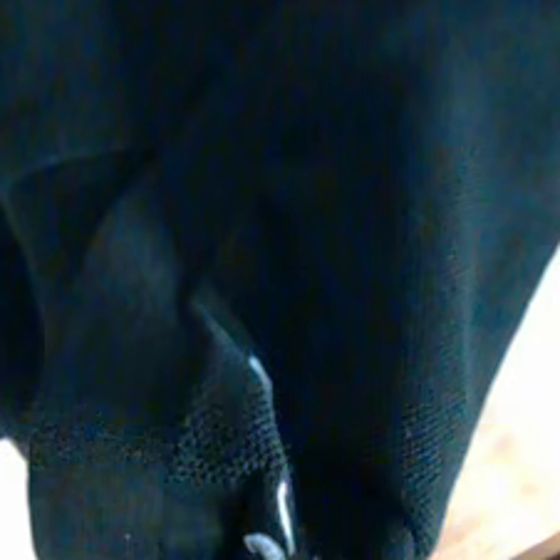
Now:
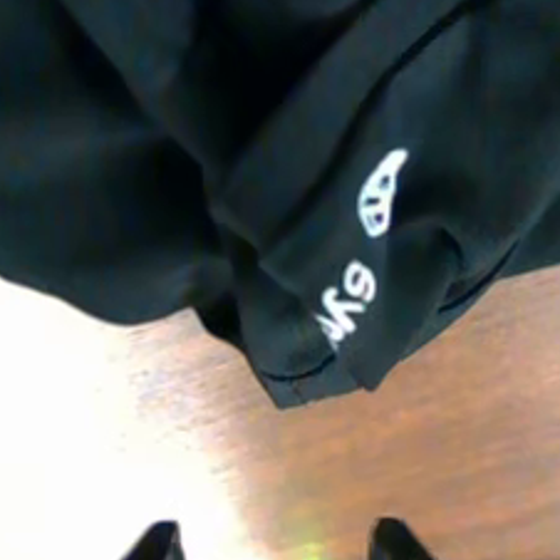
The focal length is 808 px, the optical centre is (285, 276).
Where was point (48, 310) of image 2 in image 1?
out of view
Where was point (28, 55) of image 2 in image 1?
out of view
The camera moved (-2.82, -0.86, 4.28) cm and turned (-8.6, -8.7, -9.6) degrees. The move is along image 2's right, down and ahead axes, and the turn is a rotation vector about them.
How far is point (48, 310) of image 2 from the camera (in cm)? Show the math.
Match in image 1: out of view, so can't triangulate
Estimated depth ≈ 24.1 cm
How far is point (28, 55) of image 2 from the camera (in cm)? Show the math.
Match in image 1: out of view, so can't triangulate
Estimated depth ≈ 15.3 cm
